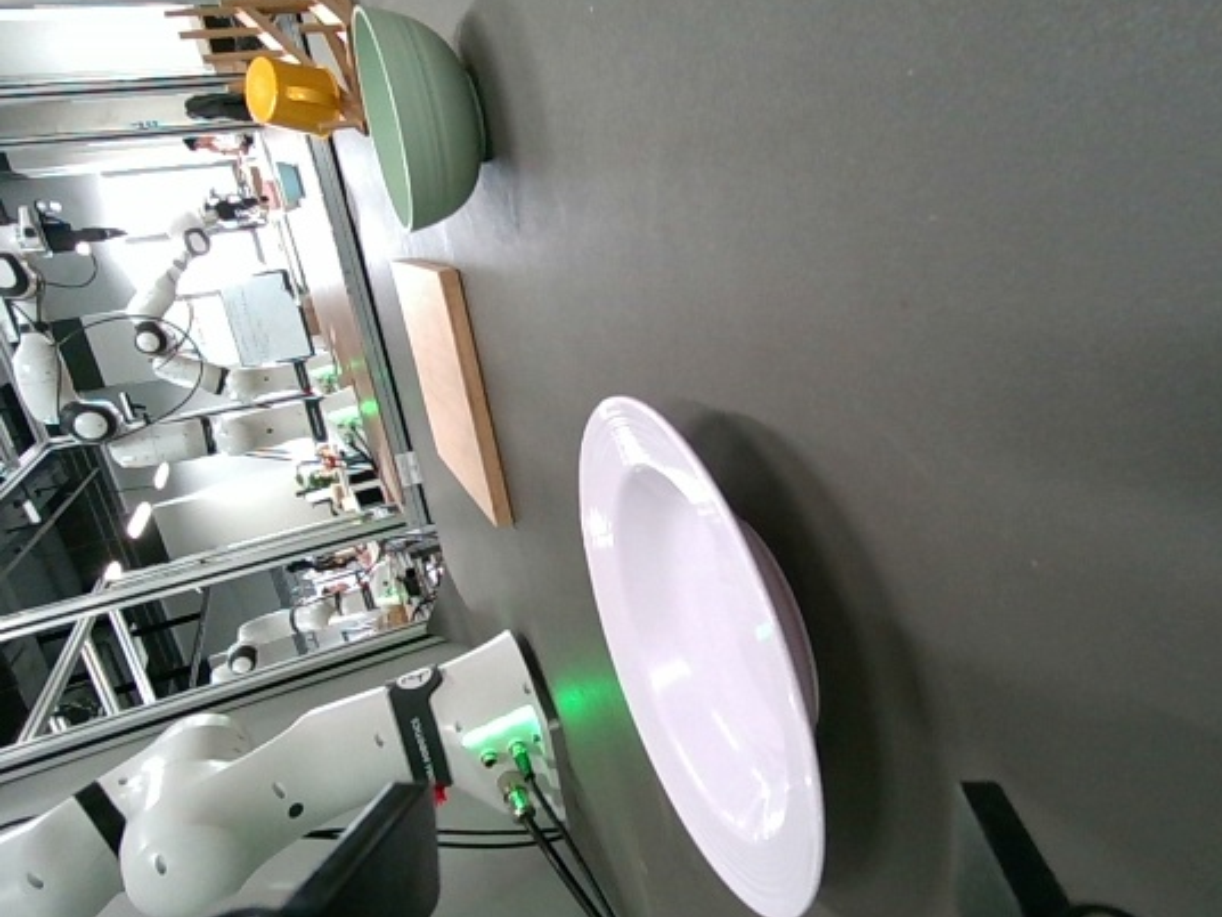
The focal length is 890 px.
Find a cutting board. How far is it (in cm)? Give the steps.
Location: (434, 302)
Opposite edges: (423, 261), (483, 512)
Size in pixels = √((483 - 423)² + (512 - 261)²) = 258 px
Physical size ≈ 24.1 cm
Depth = focal length × physical size / size in pixels = 890 × 24.1 / 258 = 83.1 cm
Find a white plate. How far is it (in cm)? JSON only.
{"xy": [696, 605], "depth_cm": 39.9}
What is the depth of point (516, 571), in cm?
87.4
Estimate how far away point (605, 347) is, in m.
0.45
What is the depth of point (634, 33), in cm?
32.3
